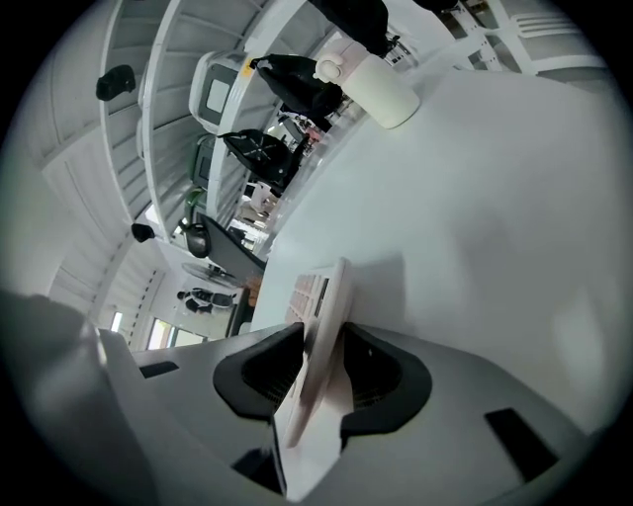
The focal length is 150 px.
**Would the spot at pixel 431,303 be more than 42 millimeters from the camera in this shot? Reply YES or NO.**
YES

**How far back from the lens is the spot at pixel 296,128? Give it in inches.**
I'd say 58.0 inches.

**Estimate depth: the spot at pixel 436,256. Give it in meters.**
0.077 meters, roughly.

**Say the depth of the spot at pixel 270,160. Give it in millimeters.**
The camera is 449 millimeters from the spot at pixel 270,160.

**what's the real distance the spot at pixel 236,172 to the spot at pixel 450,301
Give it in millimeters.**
Best guess: 1111 millimeters.

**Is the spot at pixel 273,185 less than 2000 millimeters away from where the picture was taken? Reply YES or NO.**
YES

